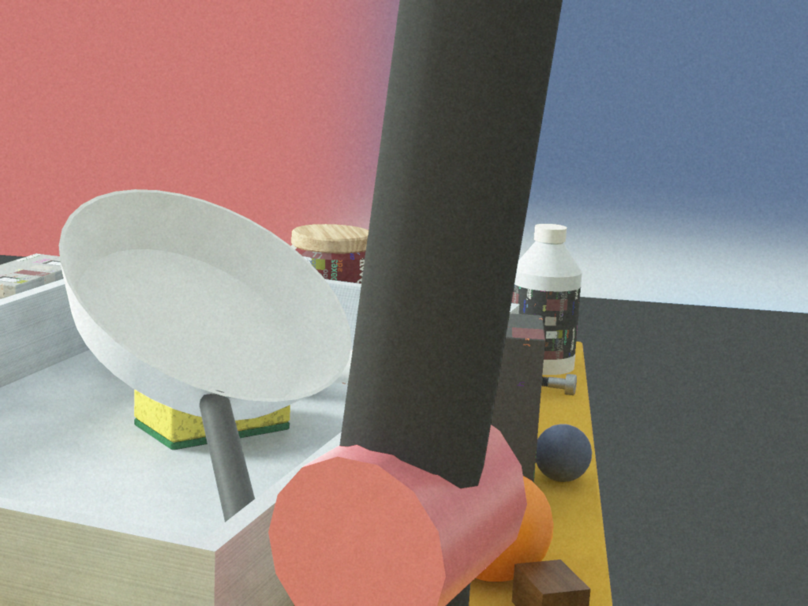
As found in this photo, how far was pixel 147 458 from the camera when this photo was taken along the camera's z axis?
3.191ft

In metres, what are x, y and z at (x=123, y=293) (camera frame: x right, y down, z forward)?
(-0.219, -0.008, 1.024)

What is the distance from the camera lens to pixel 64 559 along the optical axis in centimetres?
68.2

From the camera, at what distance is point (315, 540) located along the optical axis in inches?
22.48

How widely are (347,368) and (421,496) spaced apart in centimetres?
56.6

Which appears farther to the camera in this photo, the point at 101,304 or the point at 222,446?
the point at 101,304

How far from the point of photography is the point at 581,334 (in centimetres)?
487.4

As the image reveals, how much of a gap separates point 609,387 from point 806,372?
78.0cm

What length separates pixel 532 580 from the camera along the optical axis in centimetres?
75.3

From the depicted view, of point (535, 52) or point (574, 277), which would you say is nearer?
point (535, 52)

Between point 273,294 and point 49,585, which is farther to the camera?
point 273,294

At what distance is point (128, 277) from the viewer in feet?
3.418

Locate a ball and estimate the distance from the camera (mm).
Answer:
[563,453], 954 mm

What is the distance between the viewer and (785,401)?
417.4cm

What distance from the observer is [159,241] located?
3.570 ft

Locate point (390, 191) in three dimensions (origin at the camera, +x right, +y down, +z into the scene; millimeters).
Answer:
(-5, -46, 542)

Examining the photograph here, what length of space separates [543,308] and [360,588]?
697 millimetres

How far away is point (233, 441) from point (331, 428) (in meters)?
0.194

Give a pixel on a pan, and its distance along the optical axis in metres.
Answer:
(201,315), 1.050 metres
